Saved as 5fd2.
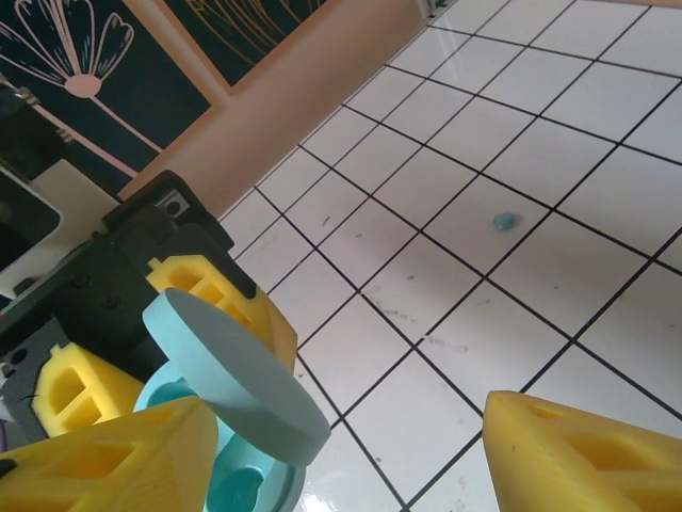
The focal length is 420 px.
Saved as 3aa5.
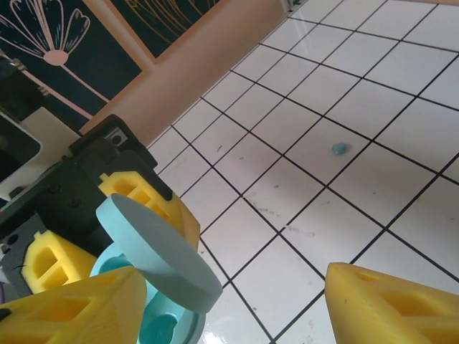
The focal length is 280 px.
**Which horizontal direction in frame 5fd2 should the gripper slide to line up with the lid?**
left

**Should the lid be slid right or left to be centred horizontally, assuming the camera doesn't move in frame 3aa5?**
right

